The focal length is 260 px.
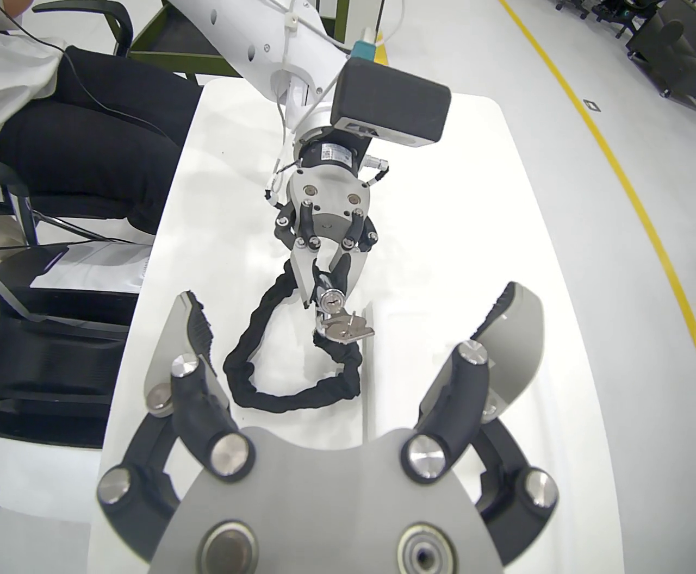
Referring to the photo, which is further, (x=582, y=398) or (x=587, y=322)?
(x=587, y=322)

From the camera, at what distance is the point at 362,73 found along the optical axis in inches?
5.50

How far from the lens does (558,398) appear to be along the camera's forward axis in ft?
1.015

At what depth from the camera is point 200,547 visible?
1.69 inches

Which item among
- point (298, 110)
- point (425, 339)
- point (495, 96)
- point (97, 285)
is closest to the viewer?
point (298, 110)

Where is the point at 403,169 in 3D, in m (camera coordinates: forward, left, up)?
(0.426, -0.112, 0.182)

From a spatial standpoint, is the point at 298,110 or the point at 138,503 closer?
the point at 138,503

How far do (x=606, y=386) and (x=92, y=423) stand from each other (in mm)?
1619

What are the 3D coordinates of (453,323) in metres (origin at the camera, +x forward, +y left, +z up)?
(0.303, -0.139, -0.053)

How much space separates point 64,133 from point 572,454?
963 millimetres

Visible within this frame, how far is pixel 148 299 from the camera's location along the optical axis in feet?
1.089

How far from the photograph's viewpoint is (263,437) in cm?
6.2

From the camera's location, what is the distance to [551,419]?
0.289 metres

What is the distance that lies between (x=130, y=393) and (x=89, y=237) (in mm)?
569

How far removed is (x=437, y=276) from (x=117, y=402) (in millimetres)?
424

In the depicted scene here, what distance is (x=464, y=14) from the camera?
203.0 cm

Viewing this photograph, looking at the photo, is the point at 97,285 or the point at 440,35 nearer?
the point at 97,285

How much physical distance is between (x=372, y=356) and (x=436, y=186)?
0.982ft

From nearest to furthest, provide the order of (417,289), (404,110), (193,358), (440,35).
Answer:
1. (193,358)
2. (404,110)
3. (417,289)
4. (440,35)

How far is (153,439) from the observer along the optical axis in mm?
71

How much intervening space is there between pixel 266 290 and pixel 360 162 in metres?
0.196

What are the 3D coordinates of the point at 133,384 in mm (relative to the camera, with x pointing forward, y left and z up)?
(295, 235, -123)

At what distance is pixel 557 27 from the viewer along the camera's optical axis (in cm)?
216.3
